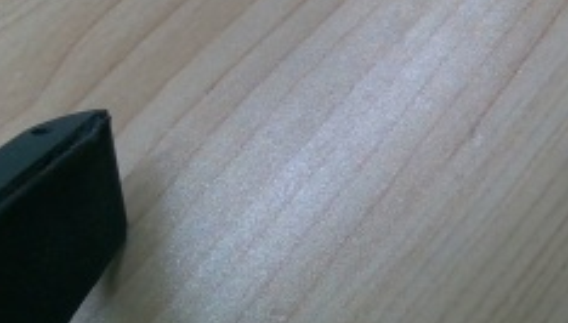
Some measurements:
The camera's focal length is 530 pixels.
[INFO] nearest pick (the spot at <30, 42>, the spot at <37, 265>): spot at <37, 265>
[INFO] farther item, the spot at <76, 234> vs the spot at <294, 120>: spot at <294, 120>
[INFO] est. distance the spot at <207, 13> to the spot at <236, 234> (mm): 50
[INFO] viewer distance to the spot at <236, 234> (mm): 101
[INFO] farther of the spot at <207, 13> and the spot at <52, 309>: spot at <207, 13>
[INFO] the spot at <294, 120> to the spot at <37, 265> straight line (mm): 54
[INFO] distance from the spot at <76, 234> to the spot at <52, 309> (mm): 10
